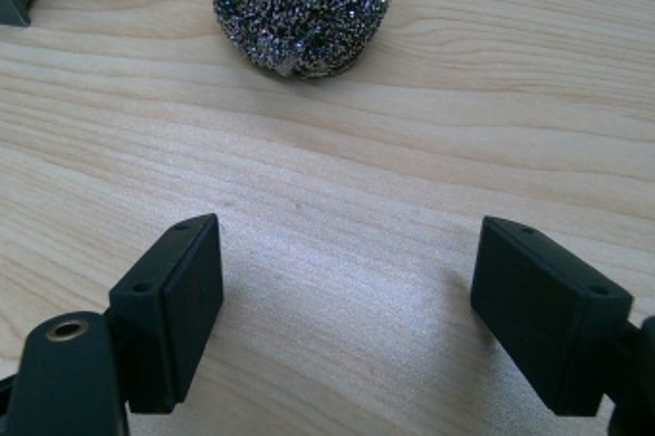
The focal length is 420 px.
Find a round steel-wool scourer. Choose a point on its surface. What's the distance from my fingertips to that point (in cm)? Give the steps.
Where the fingertips would meet: pixel (347, 262), depth ≈ 11.2 cm
Round steel-wool scourer: pixel (302, 37), depth ≈ 12.2 cm
Forward = object depth - fingertip depth = 12.2 - 11.2 = 1.0 cm
Right of the fingertips ≈ -1.2 cm
Down from the fingertips ≈ -6.5 cm
Straight-line distance = sqrt(forward^2 + right^2 + down^2) = sqrt(1.0^2 + (-1.2)^2 + (-6.5)^2) = 6.7 cm
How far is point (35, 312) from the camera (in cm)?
10.3
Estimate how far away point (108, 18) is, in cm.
15.7
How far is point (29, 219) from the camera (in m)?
0.116
